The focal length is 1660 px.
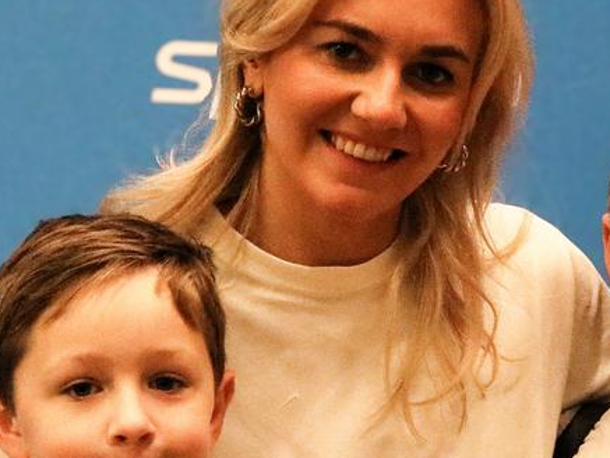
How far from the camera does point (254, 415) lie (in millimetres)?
1752

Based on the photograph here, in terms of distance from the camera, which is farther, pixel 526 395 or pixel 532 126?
pixel 532 126

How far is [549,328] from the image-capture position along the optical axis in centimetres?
188

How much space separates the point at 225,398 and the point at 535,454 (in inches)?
16.7

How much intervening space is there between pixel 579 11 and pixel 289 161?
0.84 m

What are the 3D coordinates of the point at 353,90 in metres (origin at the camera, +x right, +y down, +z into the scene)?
(0.05, -0.14, 1.69)

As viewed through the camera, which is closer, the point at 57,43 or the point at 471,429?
the point at 471,429

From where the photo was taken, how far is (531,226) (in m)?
1.95

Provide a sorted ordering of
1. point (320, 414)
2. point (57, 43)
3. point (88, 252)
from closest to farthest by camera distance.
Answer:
point (88, 252), point (320, 414), point (57, 43)

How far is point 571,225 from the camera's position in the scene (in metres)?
2.41

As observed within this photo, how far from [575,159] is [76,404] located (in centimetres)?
117

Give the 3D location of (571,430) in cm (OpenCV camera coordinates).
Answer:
(31, 23, 190)

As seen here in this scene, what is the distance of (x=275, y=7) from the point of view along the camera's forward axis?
5.56ft

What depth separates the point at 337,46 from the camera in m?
1.70

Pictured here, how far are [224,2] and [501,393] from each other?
539mm

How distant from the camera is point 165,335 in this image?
146 cm

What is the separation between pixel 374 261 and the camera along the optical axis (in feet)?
5.94

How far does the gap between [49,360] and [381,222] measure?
0.50m

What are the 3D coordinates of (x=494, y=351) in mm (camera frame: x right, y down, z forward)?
(210, 135, 1830)

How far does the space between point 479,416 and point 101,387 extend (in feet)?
1.68

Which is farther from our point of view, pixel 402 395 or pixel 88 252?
pixel 402 395

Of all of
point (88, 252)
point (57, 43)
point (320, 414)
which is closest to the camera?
point (88, 252)

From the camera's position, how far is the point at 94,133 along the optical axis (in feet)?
7.86
